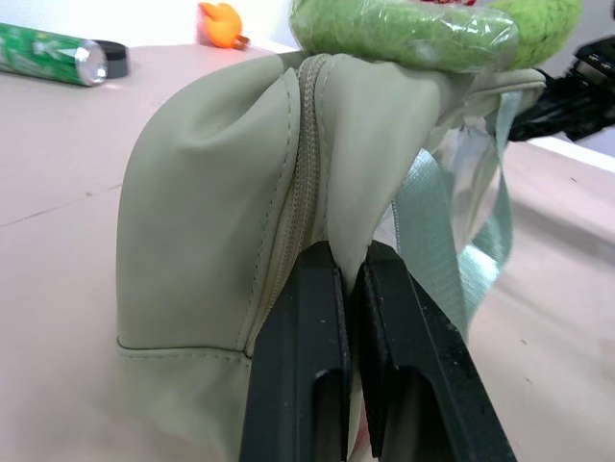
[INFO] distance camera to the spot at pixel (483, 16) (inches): 3.9
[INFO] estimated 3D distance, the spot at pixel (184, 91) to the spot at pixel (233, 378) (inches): 3.3
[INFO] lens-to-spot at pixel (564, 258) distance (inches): 13.4
